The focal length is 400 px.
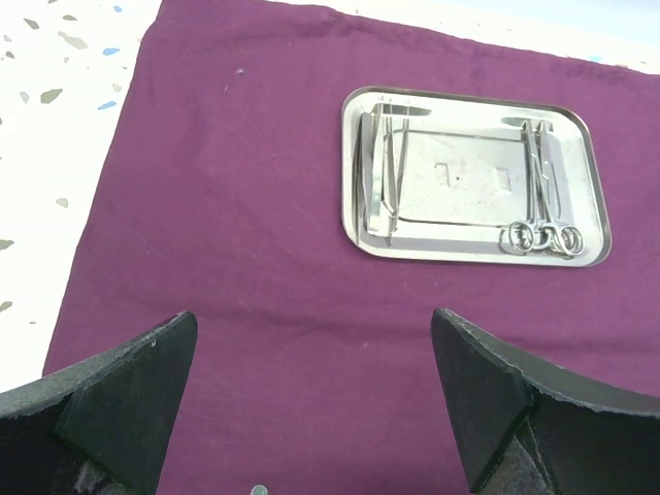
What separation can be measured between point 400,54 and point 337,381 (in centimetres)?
31.6

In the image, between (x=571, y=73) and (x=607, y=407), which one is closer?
(x=607, y=407)

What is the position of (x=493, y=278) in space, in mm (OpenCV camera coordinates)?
(131, 23, 336)

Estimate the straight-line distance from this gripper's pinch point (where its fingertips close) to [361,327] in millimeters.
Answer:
165

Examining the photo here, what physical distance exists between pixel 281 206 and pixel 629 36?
449mm

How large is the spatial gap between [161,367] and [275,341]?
18.3 cm

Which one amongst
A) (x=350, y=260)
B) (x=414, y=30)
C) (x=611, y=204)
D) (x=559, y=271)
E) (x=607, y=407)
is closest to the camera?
(x=607, y=407)

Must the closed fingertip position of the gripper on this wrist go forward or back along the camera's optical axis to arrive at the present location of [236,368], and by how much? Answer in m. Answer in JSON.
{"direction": "forward", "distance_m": 0.138}

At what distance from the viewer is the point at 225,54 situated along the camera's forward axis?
0.370 meters

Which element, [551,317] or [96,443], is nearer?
[96,443]

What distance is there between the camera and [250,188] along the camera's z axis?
0.331 m

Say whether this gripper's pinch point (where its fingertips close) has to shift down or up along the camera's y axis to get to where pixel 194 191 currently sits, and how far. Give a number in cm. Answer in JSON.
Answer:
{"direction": "up", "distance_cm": 7.2}

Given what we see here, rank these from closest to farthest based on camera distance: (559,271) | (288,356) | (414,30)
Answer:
(288,356) → (559,271) → (414,30)

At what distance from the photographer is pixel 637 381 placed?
0.326 metres

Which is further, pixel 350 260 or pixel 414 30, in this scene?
pixel 414 30

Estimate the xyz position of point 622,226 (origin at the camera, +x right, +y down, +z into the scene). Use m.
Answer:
(0.267, -0.023, 0.371)

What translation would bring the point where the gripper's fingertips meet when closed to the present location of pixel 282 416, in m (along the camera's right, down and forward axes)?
(-0.030, 0.091, 0.133)

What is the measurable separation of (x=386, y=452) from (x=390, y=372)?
0.179 ft

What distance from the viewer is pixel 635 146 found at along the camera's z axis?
0.403 metres

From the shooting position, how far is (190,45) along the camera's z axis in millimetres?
367

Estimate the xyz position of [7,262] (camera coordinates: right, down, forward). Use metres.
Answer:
(-0.240, 0.008, 0.290)

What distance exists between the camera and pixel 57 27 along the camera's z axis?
357mm

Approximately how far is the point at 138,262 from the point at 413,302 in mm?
212

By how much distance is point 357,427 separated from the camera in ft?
0.937

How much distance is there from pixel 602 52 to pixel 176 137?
1.518ft

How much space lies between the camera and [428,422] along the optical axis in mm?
293

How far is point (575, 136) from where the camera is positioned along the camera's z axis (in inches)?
15.46
